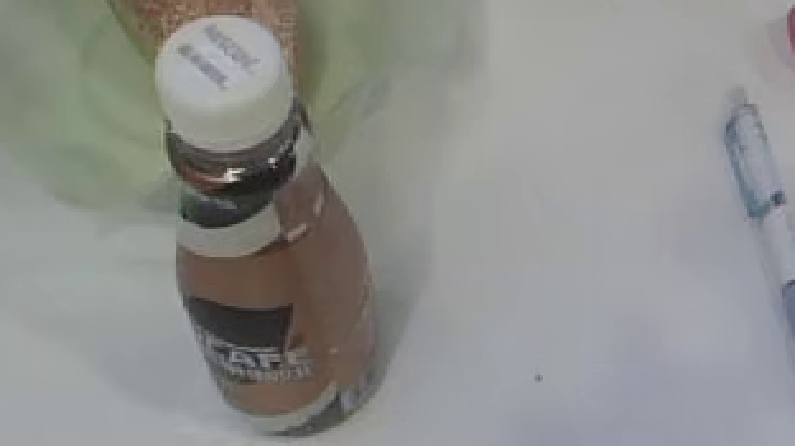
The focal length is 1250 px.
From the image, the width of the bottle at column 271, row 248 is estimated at 0.05 m.
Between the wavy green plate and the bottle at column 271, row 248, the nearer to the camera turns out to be the bottle.
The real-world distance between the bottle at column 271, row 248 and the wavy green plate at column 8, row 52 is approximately 0.22 m.
